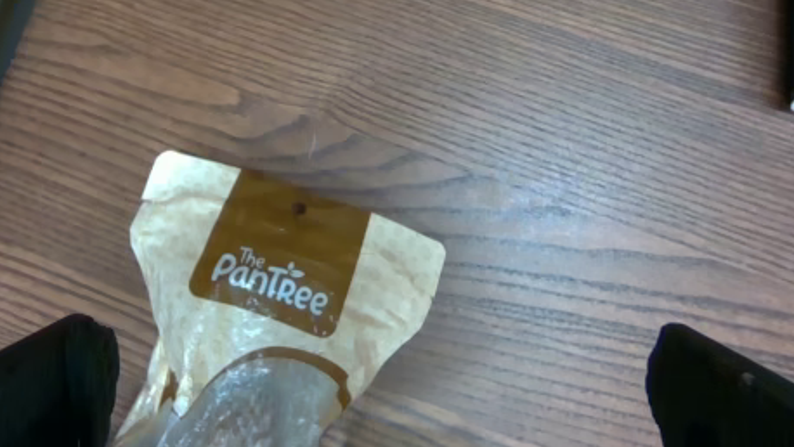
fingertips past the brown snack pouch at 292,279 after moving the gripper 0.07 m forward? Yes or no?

no

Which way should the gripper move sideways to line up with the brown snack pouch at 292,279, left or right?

left

